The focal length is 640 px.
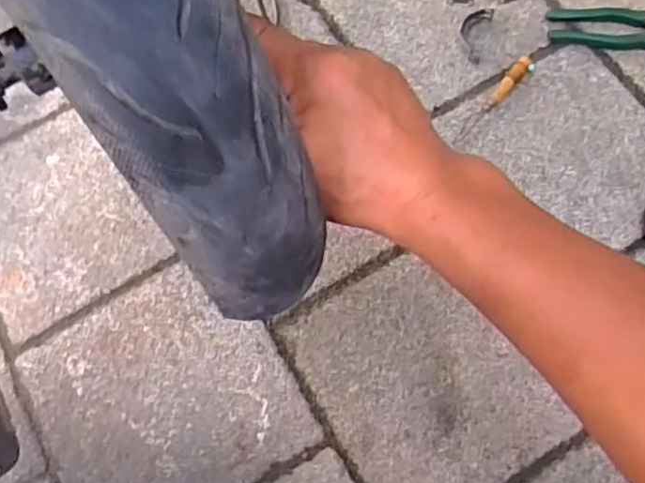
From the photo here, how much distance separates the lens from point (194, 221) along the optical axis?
0.23 metres

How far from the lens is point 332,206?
1.055 ft

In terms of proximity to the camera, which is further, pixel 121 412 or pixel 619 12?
pixel 619 12

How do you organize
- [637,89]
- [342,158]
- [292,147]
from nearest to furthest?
[292,147] → [342,158] → [637,89]

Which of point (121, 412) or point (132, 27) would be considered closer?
point (132, 27)

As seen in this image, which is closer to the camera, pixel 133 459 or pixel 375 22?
pixel 133 459

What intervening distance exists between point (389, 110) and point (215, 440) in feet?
1.44

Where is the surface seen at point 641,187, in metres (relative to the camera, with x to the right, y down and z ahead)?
(0.347, -0.059, 0.676)

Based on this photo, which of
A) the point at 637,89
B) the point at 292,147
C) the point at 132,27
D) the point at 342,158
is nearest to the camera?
the point at 132,27

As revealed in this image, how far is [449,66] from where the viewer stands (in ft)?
2.47

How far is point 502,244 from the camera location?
0.29 meters

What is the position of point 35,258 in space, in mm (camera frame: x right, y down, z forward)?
(-319, 18, 725)

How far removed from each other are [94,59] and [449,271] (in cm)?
18.8

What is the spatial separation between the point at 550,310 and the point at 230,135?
6.37 inches

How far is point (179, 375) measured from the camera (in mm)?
668

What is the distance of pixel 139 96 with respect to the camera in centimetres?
19.4

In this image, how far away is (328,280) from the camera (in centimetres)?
68.5

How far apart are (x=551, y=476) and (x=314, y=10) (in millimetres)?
594

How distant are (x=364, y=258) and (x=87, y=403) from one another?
0.32 metres

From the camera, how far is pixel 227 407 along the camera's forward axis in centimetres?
65.3

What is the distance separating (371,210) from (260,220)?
95 millimetres

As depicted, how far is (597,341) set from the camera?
0.27m

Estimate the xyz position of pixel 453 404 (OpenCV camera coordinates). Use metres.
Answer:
(0.131, 0.162, 0.634)
